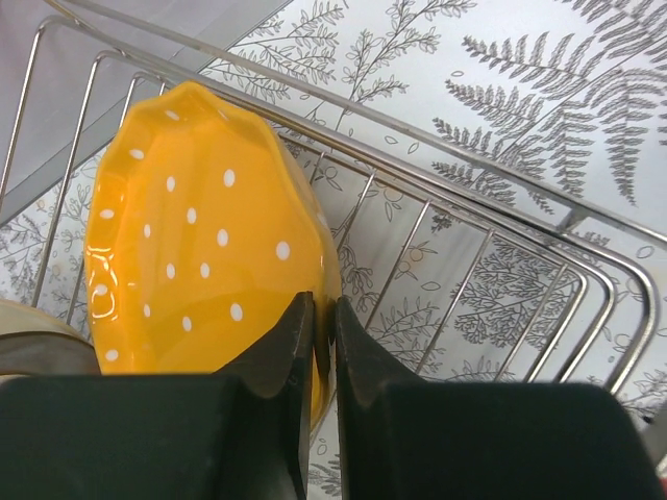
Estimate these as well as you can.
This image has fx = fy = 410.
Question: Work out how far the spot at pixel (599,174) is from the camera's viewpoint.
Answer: The spot at pixel (599,174) appears at a camera distance of 6.8 inches.

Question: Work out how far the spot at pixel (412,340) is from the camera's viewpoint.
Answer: The spot at pixel (412,340) appears at a camera distance of 8.5 inches.

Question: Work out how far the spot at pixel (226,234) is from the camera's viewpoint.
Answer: The spot at pixel (226,234) appears at a camera distance of 6.6 inches.

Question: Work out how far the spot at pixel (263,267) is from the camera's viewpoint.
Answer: The spot at pixel (263,267) appears at a camera distance of 6.2 inches.

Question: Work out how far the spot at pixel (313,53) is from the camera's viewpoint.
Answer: The spot at pixel (313,53) appears at a camera distance of 8.6 inches.

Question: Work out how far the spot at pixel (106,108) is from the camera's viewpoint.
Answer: The spot at pixel (106,108) appears at a camera distance of 11.2 inches.

